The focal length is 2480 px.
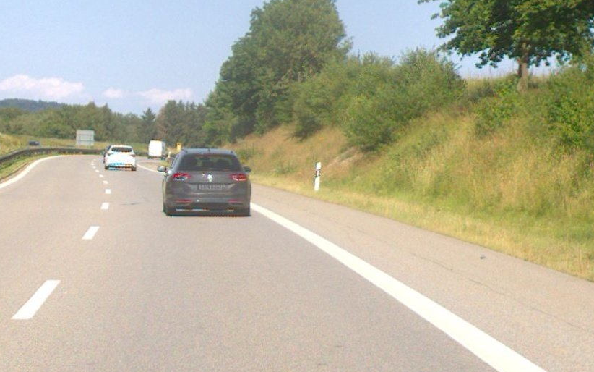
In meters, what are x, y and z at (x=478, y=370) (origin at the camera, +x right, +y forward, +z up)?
(1.20, 16.47, -1.22)

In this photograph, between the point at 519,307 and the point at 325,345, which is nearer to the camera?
the point at 325,345

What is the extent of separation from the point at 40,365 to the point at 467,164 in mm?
61303

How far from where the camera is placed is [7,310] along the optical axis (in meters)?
21.6

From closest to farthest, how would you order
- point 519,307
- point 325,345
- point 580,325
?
1. point 325,345
2. point 580,325
3. point 519,307

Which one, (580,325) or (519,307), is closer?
(580,325)

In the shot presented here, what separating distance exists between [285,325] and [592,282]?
7115mm

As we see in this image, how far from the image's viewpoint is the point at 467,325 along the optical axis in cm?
2037

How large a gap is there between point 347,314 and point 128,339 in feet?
10.9

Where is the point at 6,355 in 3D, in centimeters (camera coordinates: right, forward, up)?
(-203, 1724, -118)

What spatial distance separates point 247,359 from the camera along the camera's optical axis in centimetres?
1717

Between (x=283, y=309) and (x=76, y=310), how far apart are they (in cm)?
183

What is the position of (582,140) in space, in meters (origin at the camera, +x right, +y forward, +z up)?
(7.32, 63.60, 1.17)

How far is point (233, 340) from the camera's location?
1883 cm

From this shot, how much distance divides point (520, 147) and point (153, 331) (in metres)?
50.7

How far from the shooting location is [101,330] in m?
19.7

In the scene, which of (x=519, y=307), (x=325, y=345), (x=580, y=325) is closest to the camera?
(x=325, y=345)

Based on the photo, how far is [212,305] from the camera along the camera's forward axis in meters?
22.8

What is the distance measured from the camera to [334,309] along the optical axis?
868 inches

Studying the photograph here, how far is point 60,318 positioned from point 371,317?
2.64 meters

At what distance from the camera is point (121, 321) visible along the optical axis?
20584mm

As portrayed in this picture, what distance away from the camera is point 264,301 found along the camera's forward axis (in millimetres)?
23163
